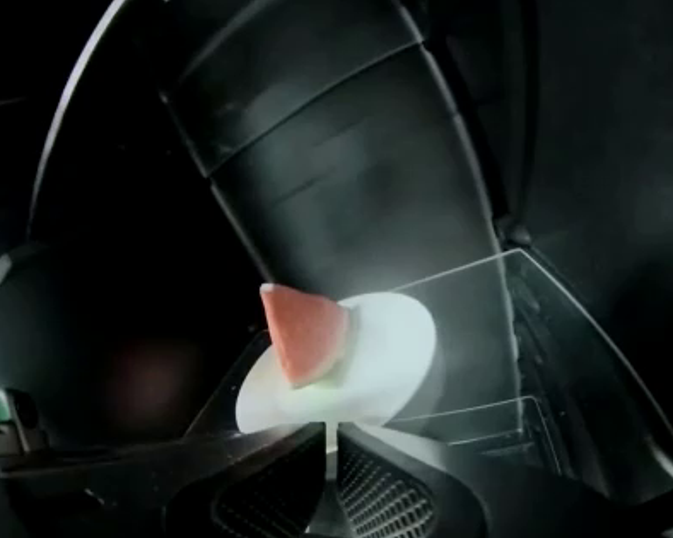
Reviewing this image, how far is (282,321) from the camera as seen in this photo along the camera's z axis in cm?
16.1

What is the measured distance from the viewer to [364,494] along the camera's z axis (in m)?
0.07

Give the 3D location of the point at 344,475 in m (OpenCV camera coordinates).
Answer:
(0.003, 0.084, 0.086)

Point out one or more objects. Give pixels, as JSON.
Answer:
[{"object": "clear glass shelf", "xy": [550, 350]}, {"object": "plate", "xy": [388, 350]}, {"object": "watermelon", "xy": [299, 337]}]

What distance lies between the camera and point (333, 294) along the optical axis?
0.33 meters

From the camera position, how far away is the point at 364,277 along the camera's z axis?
0.31 m

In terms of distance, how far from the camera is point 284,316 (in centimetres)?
16.4

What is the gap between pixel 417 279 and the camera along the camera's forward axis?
292 millimetres

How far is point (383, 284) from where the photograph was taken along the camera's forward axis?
30.6 centimetres

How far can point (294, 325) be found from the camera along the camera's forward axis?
0.17 m
